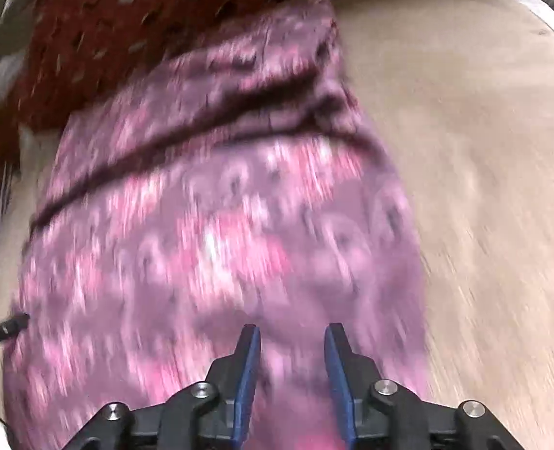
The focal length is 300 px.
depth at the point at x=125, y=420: 60 mm
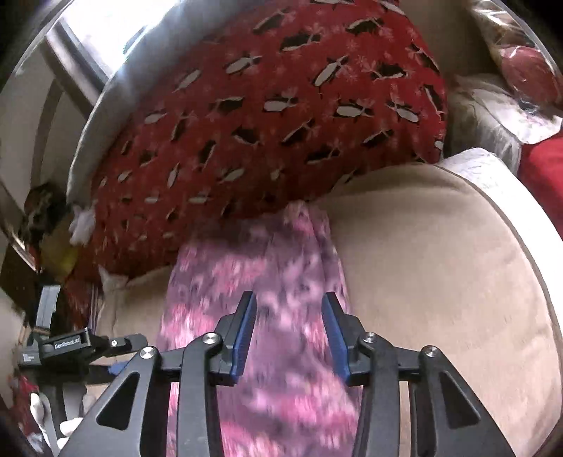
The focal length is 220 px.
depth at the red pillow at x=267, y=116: 257 mm
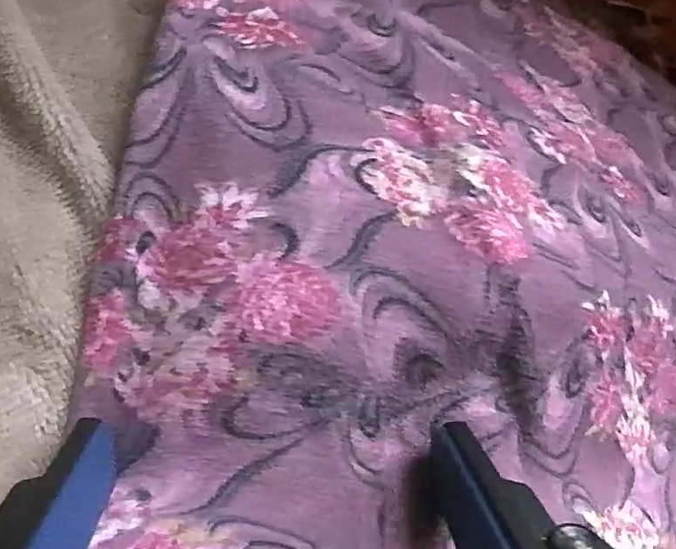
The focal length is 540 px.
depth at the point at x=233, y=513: 99 mm
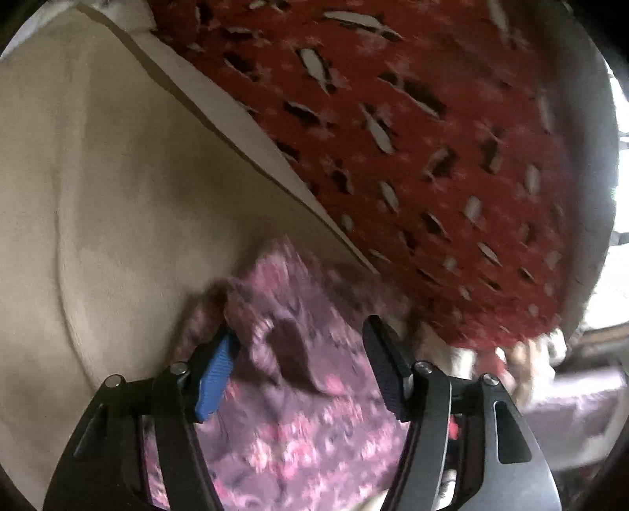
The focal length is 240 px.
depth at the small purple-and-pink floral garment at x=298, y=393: 157 mm
